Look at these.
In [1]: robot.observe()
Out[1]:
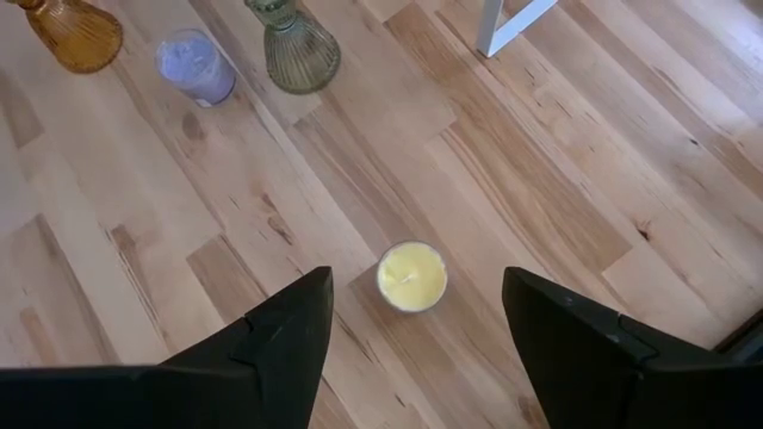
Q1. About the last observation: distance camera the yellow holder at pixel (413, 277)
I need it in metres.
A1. 0.276 metres

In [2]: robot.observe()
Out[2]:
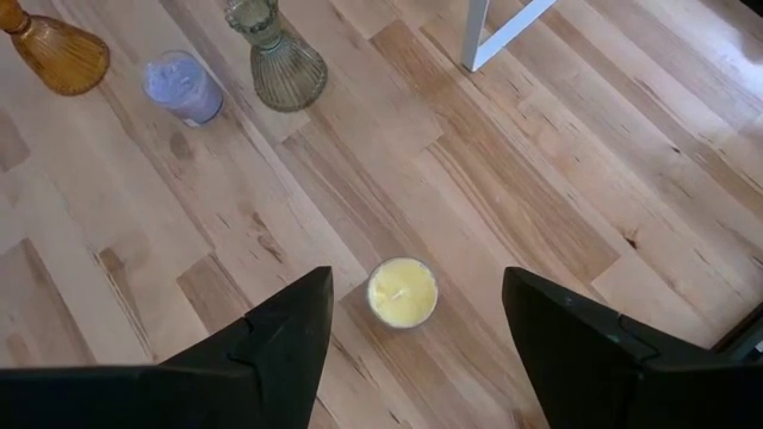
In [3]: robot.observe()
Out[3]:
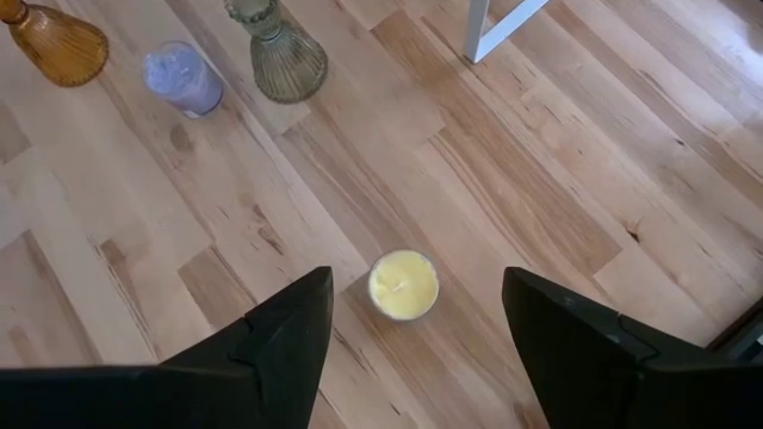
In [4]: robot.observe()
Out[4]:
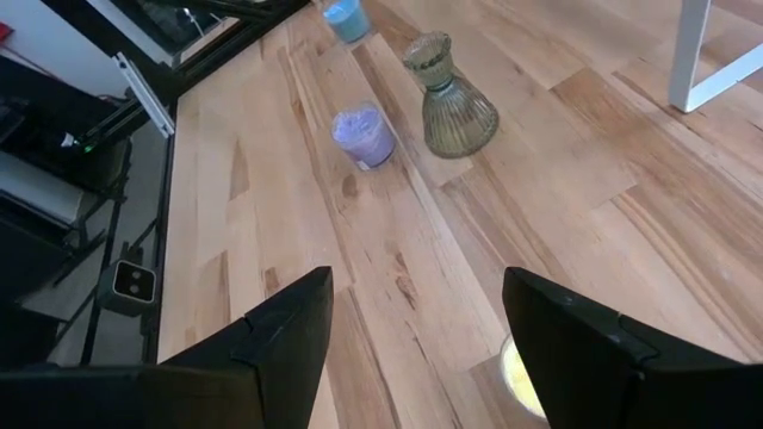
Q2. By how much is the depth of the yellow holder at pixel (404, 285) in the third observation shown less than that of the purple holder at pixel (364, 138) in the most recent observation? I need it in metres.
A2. 0.075 metres

